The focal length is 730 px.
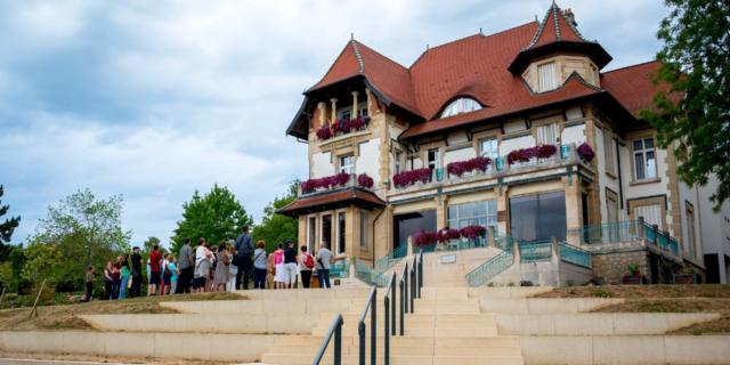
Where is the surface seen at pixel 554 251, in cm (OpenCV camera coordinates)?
(589, 214, 2261)

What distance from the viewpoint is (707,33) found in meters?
18.7

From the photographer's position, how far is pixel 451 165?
3023 cm

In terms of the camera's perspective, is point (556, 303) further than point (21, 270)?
No

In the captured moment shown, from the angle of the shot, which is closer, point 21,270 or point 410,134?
point 410,134

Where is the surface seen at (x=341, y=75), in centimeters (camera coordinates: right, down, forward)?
(-111, -506, 3456)

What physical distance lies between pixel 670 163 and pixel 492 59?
954cm

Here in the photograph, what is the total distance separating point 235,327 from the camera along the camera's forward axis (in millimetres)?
14438

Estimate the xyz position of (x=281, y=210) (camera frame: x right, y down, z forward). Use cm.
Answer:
(-382, 127, 3319)

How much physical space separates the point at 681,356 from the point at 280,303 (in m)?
8.14

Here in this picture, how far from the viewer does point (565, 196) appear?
1072 inches

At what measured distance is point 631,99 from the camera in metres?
31.6

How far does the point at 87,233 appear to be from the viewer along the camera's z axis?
45.8 meters

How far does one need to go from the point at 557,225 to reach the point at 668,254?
4030mm

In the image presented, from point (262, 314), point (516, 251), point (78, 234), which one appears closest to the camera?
point (262, 314)

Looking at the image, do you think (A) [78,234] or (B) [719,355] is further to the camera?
(A) [78,234]

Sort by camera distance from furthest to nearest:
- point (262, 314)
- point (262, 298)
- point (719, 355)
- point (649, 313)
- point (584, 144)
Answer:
point (584, 144) > point (262, 298) > point (262, 314) > point (649, 313) > point (719, 355)

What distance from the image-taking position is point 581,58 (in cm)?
3027

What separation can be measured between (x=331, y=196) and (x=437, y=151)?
5.16 m

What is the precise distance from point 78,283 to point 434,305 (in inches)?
1425

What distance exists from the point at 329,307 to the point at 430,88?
22057mm

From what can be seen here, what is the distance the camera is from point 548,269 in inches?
885

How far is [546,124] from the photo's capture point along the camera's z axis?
29.5m
